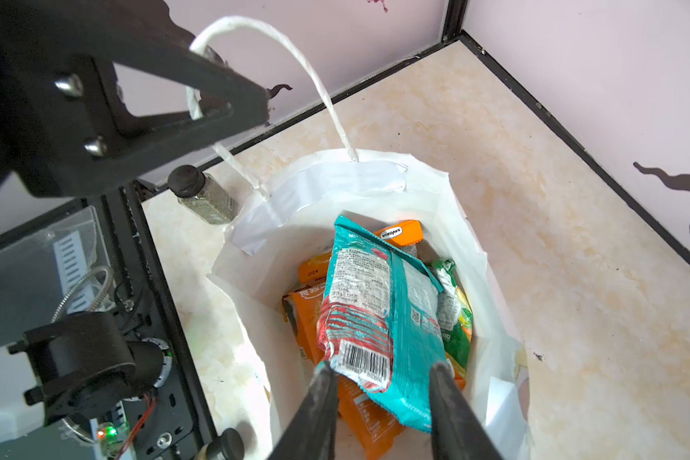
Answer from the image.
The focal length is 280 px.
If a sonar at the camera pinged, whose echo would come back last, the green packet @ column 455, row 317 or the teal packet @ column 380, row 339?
The green packet.
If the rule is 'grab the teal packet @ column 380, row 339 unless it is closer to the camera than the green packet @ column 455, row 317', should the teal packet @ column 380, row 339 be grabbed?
No.
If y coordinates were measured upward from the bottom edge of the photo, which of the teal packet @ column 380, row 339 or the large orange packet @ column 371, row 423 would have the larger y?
The teal packet.
